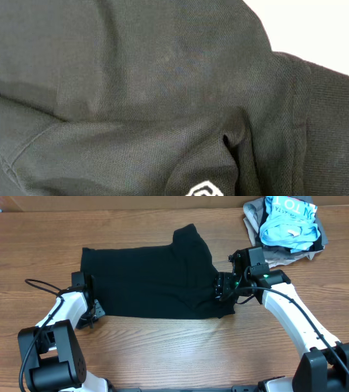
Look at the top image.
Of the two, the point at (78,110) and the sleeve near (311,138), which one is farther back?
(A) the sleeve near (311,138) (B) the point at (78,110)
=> (B) the point at (78,110)
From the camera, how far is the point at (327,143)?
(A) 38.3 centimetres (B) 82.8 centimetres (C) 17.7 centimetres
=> (C) 17.7 centimetres
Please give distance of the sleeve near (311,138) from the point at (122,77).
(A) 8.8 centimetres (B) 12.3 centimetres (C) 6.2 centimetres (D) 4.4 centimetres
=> (B) 12.3 centimetres
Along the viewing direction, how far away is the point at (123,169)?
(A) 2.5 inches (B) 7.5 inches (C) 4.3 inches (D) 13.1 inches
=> (B) 7.5 inches
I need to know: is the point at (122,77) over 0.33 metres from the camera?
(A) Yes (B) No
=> (B) No
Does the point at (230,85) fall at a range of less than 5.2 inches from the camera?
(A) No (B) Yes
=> (A) No
